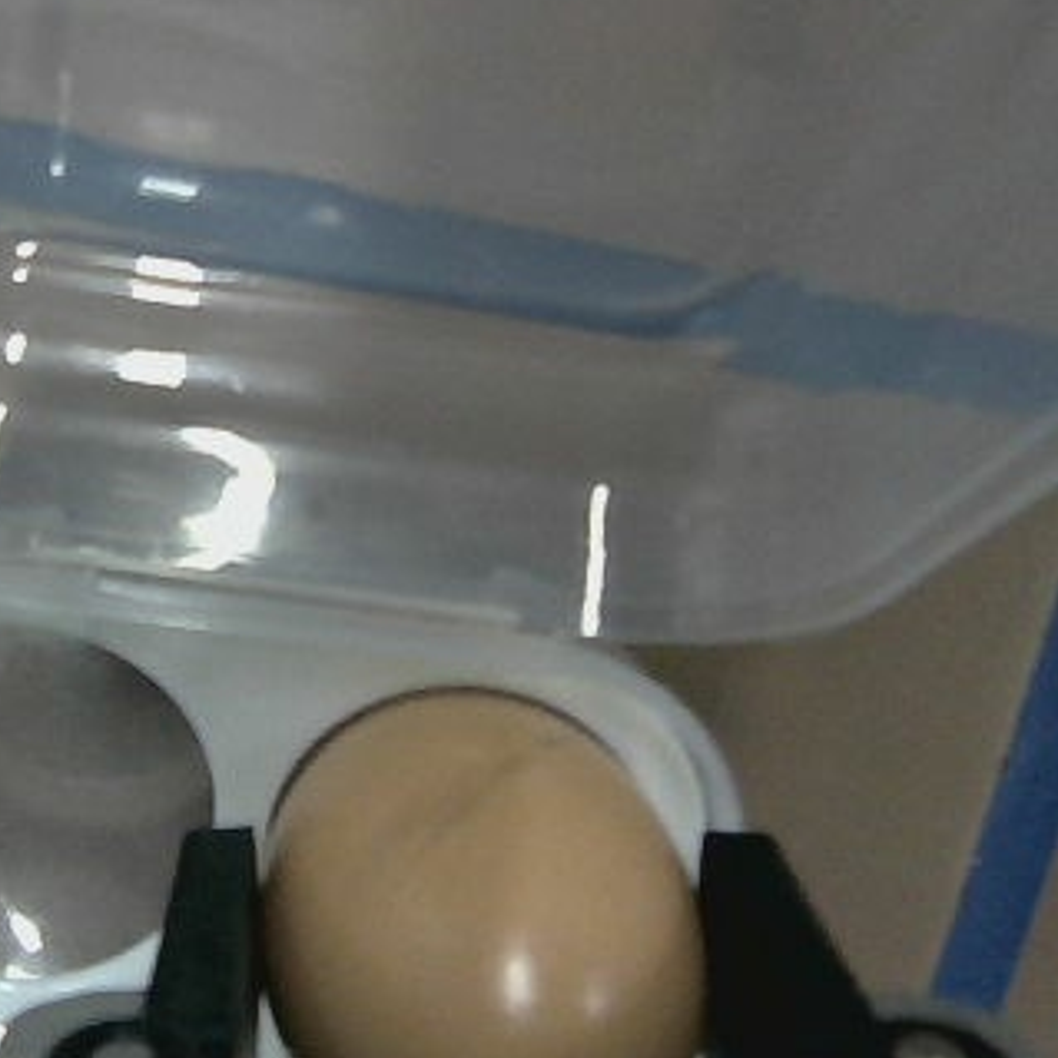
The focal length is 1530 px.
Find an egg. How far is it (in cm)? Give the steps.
Location: (475, 907)
Edges: (266, 950), (701, 950)
Size in the image = 701 - 266 = 435 px
Physical size ≈ 3.8 cm
Distance = focal length * physical size / size in the image = 1530 * 3.8 / 435 = 13.4 cm
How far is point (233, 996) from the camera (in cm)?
12.2
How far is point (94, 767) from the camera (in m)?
0.176
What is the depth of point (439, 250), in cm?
17.7
